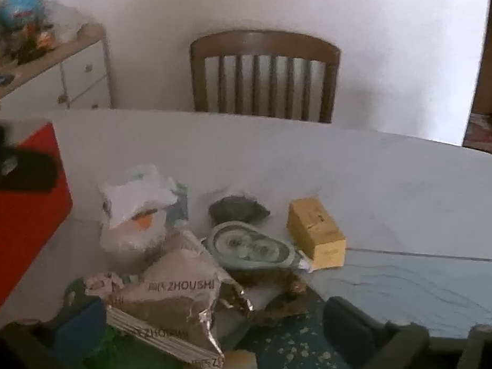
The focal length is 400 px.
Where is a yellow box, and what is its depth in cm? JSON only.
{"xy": [315, 233], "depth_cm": 33.4}
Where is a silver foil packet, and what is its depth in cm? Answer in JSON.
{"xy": [173, 298], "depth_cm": 24.8}
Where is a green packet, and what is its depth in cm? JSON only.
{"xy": [124, 368], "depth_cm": 25.6}
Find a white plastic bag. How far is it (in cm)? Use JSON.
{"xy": [136, 213], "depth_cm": 29.4}
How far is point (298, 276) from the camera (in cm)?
32.5
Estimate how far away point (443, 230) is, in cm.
37.4
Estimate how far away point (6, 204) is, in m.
0.308
